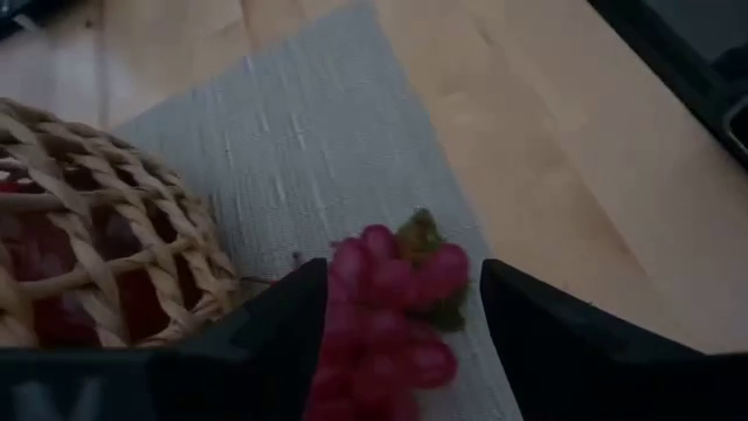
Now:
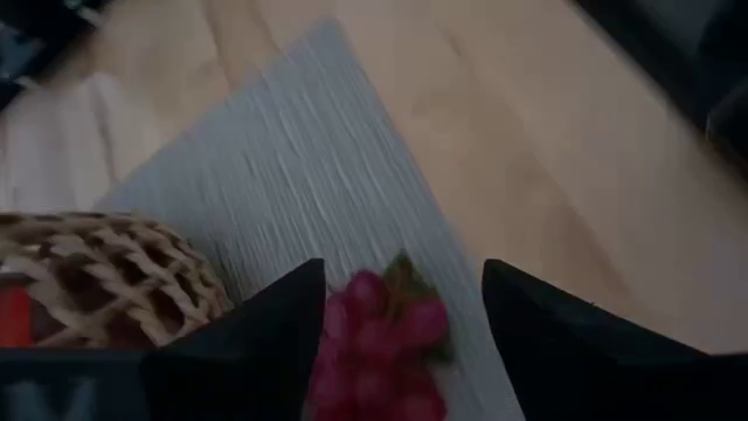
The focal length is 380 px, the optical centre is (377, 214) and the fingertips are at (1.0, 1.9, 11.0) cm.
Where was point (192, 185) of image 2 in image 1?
[193, 138]
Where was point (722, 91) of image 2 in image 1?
[737, 93]
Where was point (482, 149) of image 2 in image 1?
[503, 127]
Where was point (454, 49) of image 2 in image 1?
[482, 36]
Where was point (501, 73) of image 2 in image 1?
[527, 60]
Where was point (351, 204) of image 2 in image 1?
[364, 168]
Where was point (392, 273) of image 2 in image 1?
[406, 230]
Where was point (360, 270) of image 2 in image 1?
[374, 225]
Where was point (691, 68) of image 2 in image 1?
[705, 80]
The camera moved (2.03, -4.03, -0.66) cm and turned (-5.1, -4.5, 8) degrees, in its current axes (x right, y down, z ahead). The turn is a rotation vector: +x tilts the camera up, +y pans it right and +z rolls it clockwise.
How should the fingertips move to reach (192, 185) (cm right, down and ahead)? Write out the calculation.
In image 1: (193, 138)
Lens distortion: small
Corrected for the turn = (193, 138) rotated by (5.1, 4.5, -8) degrees = (215, 130)
Shift in y = 130 - 185 = -55 px
Pixels from centre = 130 - 214 = -84 px
Depth = (focal length * move down - pixels from centre * move ahead) / shift = (380 * (-4.03) - (-84) * (-0.66)) / (-55) = (-1531.4 - 55.44) / (-55) = -1586.84 / (-55) = 28.9 cm
Right of the camera = (x - centre x) * depth / focal length = (192 - 377) * 28.9 / 380 = -14.1 cm
Down from the camera = (y - centre y) * depth / focal length = (185 - 214) * 28.9 / 380 = -2.2 cm
Offset = (right, down, depth) - fingertips = (-14.1, -2.2, 28.9) - (1.0, 1.9, 11.0) = (-15.1, -4.1, 17.9) cm
Between the fingers? no
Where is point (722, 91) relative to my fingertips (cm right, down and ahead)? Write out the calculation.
In image 1: (737, 93)
Lens distortion: small
Corrected for the turn = (737, 93) rotated by (5.1, 4.5, -8) degrees = (789, -16)
Shift in y = -16 - 91 = -107 px
Pixels from centre = -16 - 214 = -230 px
Depth = (focal length * move down - pixels from centre * move ahead) / shift = (380 * (-4.03) - (-230) * (-0.66)) / (-107) = (-1531.4 - 151.8) / (-107) = -1683.2 / (-107) = 15.7 cm
Right of the camera: about 14.5 cm
Down from the camera: about -5.1 cm
Offset = (right, down, depth) - fingertips = (14.5, -5.1, 15.7) - (1.0, 1.9, 11.0) = (13.5, -7.0, 4.7) cm
Between the fingers? no
